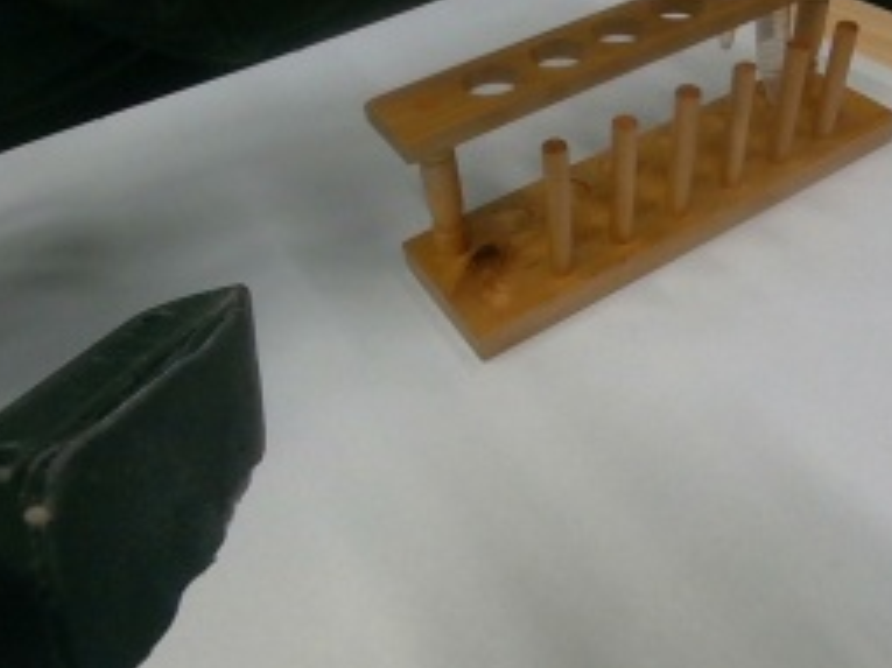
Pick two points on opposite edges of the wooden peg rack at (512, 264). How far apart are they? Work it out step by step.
Real span ~ 19.3 cm
Edge pixels: (432, 227), (847, 67)
Apparent span = sqrt((847 - 432)**2 + (227 - 67)**2) = 445 px
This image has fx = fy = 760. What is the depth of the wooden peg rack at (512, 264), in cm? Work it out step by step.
Depth = focal length * real span / apparent span = 760 * 19.3 / 445 = 33.0 cm
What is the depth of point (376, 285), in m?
0.33
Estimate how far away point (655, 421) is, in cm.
26.9
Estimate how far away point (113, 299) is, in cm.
33.2
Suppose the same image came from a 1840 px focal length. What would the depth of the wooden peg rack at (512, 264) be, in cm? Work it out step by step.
Depth = focal length * real span / apparent span = 1840 * 19.3 / 445 = 79.8 cm
